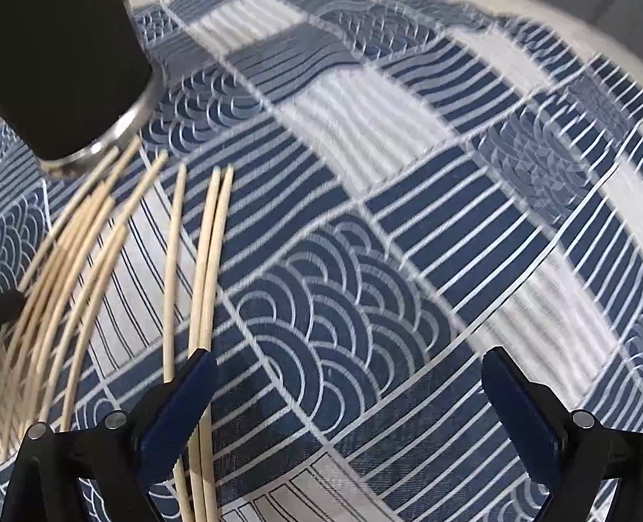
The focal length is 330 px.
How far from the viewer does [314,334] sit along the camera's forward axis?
0.425 feet

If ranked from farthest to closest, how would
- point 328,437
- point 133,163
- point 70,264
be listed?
point 133,163 → point 70,264 → point 328,437

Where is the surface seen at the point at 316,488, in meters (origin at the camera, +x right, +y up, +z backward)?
(-0.004, -0.092, -0.108)

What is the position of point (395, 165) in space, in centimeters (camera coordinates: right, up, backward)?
(3.7, 4.8, -15.5)

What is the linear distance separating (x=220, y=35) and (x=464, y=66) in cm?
18.2

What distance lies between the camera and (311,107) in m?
0.168

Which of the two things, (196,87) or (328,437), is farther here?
(196,87)

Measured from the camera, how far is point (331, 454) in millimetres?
113

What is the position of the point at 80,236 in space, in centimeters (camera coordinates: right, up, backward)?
(-13.3, 1.3, -14.3)

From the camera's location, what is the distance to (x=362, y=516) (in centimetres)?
10.4

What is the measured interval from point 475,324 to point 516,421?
2.31 inches

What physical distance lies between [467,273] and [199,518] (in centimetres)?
16.5

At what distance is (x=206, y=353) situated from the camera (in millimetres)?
103

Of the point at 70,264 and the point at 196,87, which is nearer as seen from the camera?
the point at 70,264

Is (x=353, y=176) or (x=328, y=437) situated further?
(x=353, y=176)

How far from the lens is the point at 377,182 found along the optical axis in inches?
5.97

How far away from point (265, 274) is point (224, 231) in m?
0.029

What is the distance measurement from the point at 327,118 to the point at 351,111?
0.015 meters

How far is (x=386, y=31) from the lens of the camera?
7.60 inches

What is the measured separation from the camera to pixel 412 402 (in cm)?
12.0

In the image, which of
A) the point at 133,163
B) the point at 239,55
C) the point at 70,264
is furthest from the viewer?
the point at 239,55

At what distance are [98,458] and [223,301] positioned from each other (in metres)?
0.089

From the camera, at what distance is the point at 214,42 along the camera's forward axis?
0.195 metres
